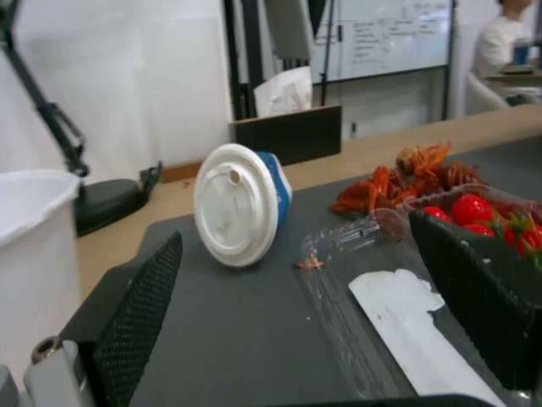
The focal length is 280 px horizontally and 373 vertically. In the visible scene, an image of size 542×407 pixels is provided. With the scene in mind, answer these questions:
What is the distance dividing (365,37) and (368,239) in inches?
100.26

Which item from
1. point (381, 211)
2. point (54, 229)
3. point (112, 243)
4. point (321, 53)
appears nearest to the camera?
point (54, 229)

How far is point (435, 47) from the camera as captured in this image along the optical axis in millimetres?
2630

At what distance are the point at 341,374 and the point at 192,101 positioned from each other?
0.503 m

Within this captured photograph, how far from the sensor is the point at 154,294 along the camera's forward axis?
0.097 metres

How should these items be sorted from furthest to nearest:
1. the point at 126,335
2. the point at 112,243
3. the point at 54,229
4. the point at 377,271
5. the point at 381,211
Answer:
the point at 112,243
the point at 381,211
the point at 377,271
the point at 54,229
the point at 126,335

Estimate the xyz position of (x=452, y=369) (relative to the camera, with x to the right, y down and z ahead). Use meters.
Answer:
(0.106, 0.071, 0.157)

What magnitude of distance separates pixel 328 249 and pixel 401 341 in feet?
0.333

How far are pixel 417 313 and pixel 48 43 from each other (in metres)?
0.681

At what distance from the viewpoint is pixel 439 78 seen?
2.933m

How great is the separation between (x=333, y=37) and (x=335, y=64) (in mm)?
168

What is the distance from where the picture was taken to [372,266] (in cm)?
24.0

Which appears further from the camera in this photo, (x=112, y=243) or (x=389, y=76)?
(x=389, y=76)

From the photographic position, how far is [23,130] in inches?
20.96

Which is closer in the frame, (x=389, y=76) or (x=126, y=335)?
(x=126, y=335)

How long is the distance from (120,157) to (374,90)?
8.912 feet

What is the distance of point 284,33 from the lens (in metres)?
1.282

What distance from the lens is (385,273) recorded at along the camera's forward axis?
22.8 cm

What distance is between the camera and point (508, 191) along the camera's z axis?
0.332 metres

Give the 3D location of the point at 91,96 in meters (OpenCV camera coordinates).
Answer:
(-0.359, -0.167, 0.551)

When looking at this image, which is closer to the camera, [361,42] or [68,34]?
[68,34]

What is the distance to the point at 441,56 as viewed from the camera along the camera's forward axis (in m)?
2.672

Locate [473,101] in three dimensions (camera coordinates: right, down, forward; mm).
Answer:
(1466, -564, 1944)
